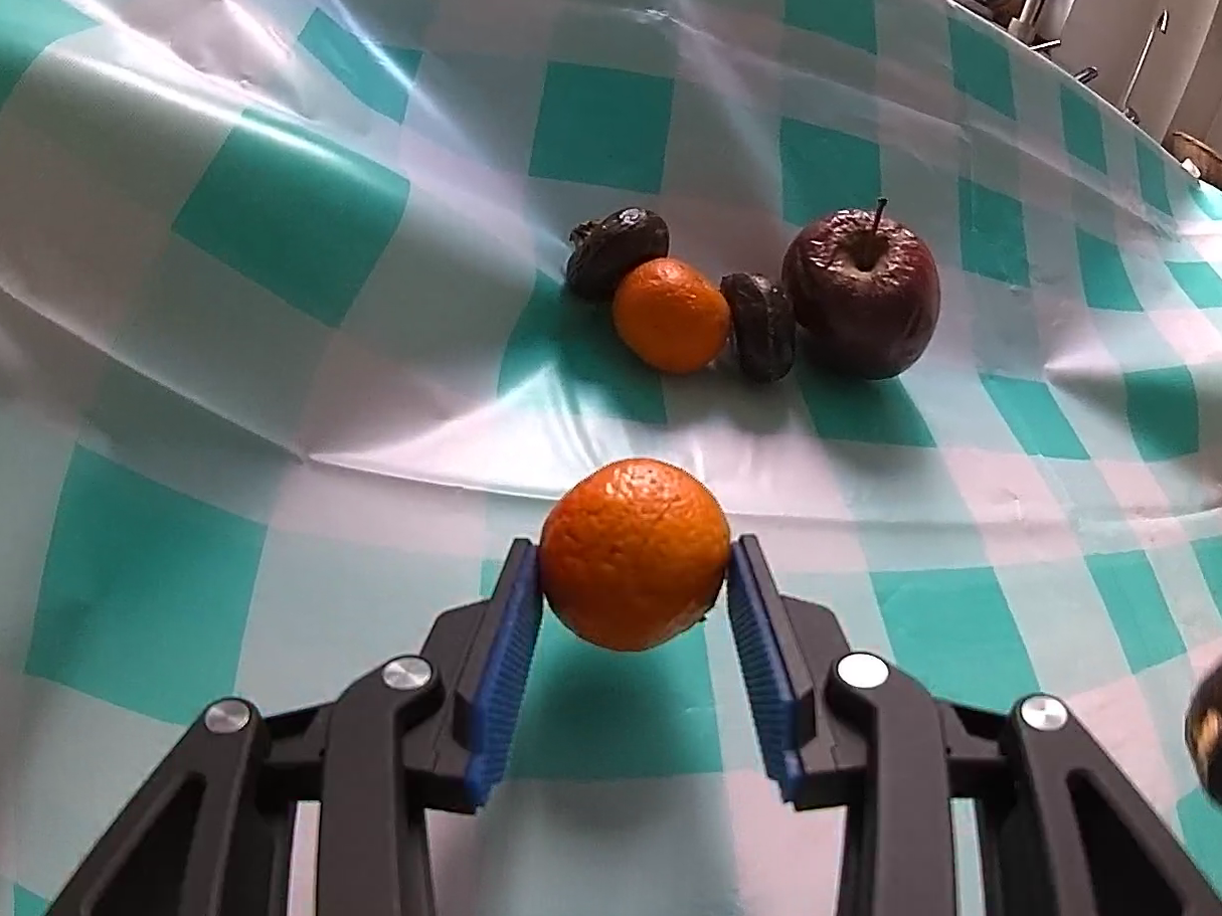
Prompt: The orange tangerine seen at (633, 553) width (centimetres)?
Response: It's about 3.7 cm across.

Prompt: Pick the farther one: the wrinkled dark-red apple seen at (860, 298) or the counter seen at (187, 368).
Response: The wrinkled dark-red apple is the more distant one.

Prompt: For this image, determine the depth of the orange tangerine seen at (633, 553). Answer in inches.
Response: It's 4.2 in away.

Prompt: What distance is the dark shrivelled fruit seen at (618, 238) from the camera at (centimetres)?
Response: I'd estimate 21.0 cm.

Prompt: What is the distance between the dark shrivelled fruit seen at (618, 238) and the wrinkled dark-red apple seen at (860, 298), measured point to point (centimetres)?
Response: Looks like 9.0 cm.

